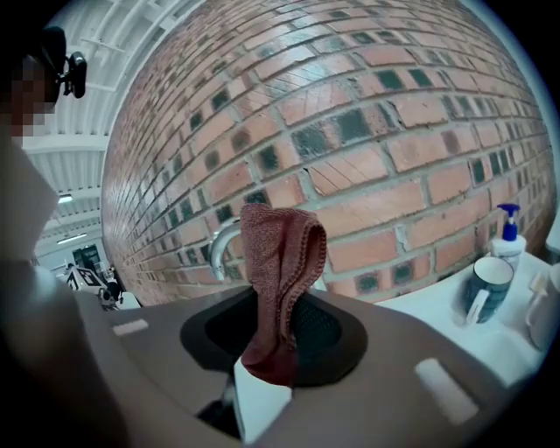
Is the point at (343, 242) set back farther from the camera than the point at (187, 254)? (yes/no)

no

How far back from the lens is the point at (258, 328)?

The camera's distance to the point at (258, 328) comes out to 8.6 cm.

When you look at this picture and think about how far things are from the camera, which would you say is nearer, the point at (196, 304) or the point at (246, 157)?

Of the point at (196, 304) and the point at (246, 157), nearest the camera position is the point at (196, 304).

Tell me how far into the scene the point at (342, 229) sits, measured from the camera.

Measured from the camera, the point at (342, 229) is 19.0 cm away.

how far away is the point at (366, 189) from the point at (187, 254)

A string stretched from the point at (187, 254) to the point at (366, 189) would measure 44.4 cm.

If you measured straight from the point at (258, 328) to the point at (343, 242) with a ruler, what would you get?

In the real scene, the point at (258, 328) and the point at (343, 242) are separated by 16.6 cm, point to point.

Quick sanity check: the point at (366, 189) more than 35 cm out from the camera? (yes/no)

no

